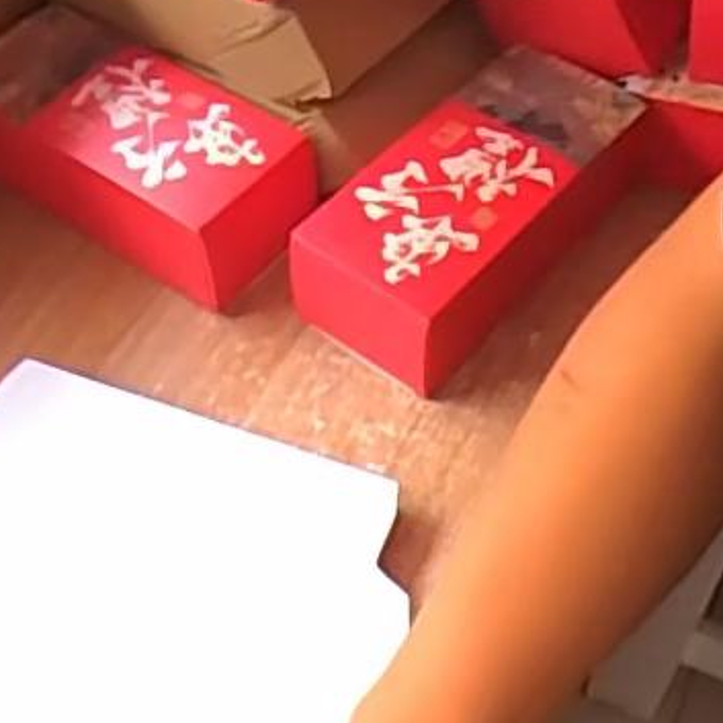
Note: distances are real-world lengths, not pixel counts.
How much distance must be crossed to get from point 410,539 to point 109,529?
0.480ft

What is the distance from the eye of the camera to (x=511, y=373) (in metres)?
0.60

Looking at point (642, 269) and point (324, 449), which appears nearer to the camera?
point (642, 269)

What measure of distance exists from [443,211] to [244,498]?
17.4 cm

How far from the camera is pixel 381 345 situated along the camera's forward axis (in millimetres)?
591

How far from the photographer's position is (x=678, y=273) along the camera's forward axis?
1.126 ft

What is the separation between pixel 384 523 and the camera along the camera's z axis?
53.0 centimetres

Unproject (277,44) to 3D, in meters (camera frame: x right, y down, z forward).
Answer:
(-0.042, -0.157, 0.584)

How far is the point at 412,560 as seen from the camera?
54.4 centimetres

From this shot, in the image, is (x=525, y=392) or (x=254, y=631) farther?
(x=525, y=392)

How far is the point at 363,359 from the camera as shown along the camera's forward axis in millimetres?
606

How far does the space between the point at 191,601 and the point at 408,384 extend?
160 millimetres

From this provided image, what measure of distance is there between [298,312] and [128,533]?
15.6 centimetres

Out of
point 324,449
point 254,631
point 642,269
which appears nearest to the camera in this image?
point 642,269

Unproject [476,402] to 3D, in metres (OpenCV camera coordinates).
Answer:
(0.060, 0.022, 0.590)

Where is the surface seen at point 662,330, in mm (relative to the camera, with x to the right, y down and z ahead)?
(91, -9, 343)

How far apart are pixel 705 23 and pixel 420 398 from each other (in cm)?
24.2

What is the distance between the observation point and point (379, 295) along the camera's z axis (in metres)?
0.56

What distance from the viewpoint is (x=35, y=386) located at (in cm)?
58.0

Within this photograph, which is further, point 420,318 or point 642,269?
point 420,318

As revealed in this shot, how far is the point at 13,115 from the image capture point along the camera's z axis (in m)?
0.63

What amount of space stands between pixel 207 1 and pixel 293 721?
1.179 ft

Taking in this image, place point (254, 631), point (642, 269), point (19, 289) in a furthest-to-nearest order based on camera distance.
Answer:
point (19, 289), point (254, 631), point (642, 269)
